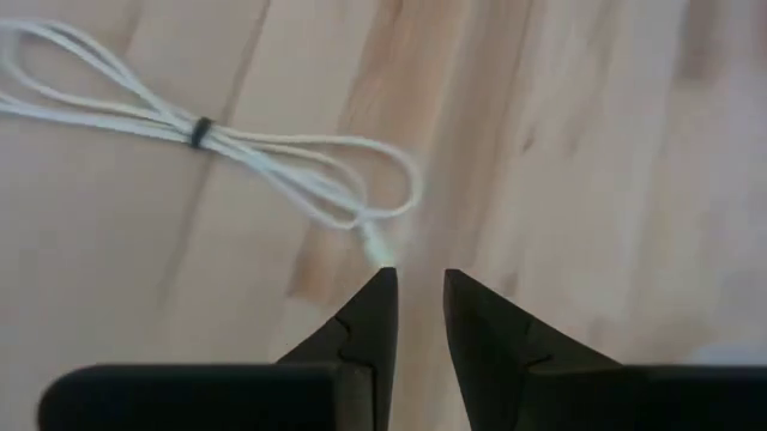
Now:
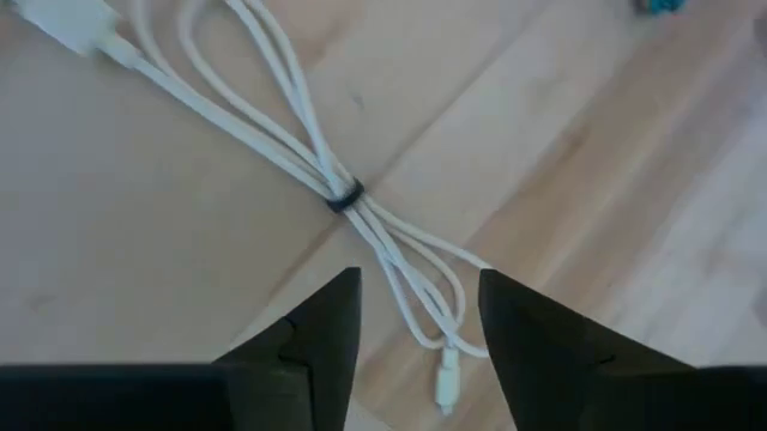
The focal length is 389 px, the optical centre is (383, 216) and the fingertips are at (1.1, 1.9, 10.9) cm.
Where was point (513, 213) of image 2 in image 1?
[369, 89]
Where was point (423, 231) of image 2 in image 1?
[290, 135]
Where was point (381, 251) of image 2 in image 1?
[256, 164]
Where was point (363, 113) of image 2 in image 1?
[185, 66]
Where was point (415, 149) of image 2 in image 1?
[248, 76]
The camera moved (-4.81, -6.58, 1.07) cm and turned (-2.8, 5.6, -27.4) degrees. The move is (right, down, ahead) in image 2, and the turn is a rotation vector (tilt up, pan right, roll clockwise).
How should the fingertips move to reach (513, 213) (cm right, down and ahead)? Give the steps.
In image 1: (369, 89)
Lens distortion: small
Without the rotation = (369, 89) rotated by (2.8, -5.6, 27.4) degrees = (397, 67)
Parallax in y = 67 - 213 = -146 px
Pixels from centre = 67 - 216 = -149 px
Depth = (focal length * move down - pixels from centre * move ahead) / parallax = (389 * (-6.58) - (-149) * 1.07) / (-146) = (-2559.62 - (-159.43)) / (-146) = -2400.19 / (-146) = 16.4 cm
Right of the camera = (x - centre x) * depth / focal length = (513 - 383) * 16.4 / 389 = 5.5 cm
Down from the camera = (y - centre y) * depth / focal length = (213 - 216) * 16.4 / 389 = -0.1 cm
From the fingertips = (right, down, depth) - fingertips = (5.5, -0.1, 16.4) - (1.1, 1.9, 10.9) = (4.4, -2.0, 5.5) cm
If I closed now, would that point be between the fingertips? no
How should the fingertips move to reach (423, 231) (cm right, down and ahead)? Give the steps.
In image 1: (290, 135)
Lens distortion: small
Without the rotation = (290, 135) rotated by (2.8, -5.6, 27.4) degrees = (303, 69)
Parallax in y = 69 - 231 = -162 px
Pixels from centre = 69 - 216 = -147 px
Depth = (focal length * move down - pixels from centre * move ahead) / parallax = (389 * (-6.58) - (-147) * 1.07) / (-162) = (-2559.62 - (-157.29)) / (-162) = -2402.33 / (-162) = 14.8 cm
Right of the camera = (x - centre x) * depth / focal length = (423 - 383) * 14.8 / 389 = 1.5 cm
Down from the camera = (y - centre y) * depth / focal length = (231 - 216) * 14.8 / 389 = 0.6 cm
From the fingertips = (right, down, depth) - fingertips = (1.5, 0.6, 14.8) - (1.1, 1.9, 10.9) = (0.4, -1.3, 3.9) cm
If I closed now, would that point be between the fingertips? no
